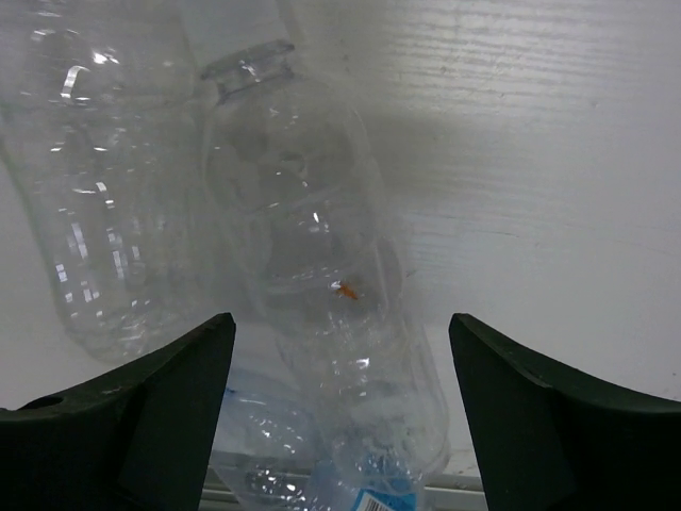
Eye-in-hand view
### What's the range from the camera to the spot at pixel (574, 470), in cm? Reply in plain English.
Measured from the camera, the spot at pixel (574, 470) is 7.0 cm away.

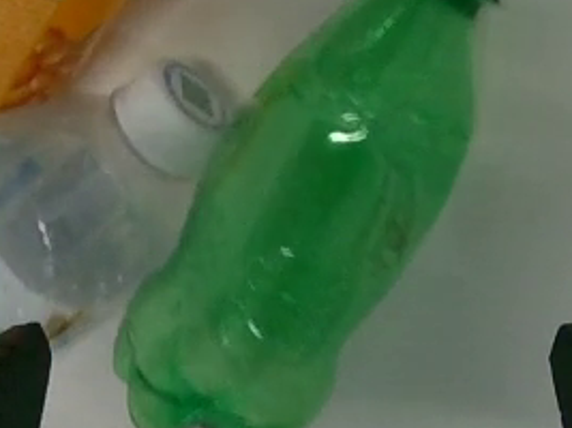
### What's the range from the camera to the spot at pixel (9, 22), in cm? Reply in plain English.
Measured from the camera, the spot at pixel (9, 22) is 22.0 cm away.

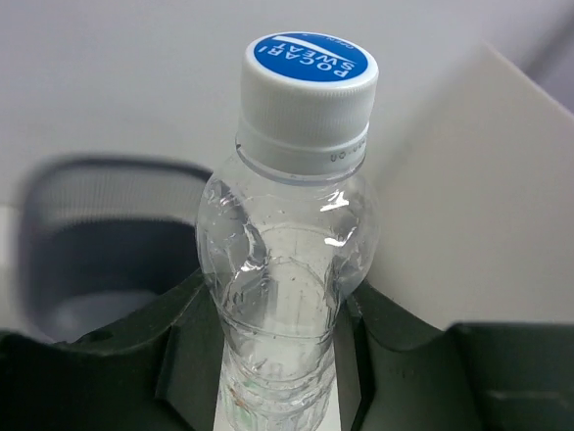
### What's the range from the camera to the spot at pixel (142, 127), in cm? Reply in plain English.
Measured from the camera, the spot at pixel (142, 127) is 63.9 cm away.

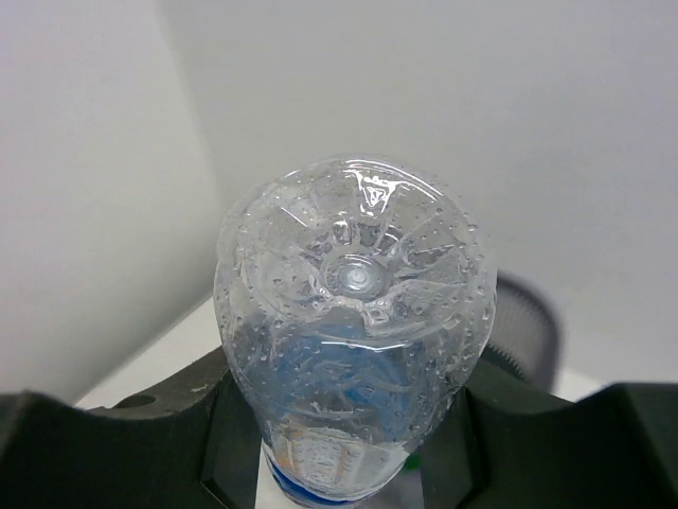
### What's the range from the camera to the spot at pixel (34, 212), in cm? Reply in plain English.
Measured from the camera, the spot at pixel (34, 212) is 67.3 cm away.

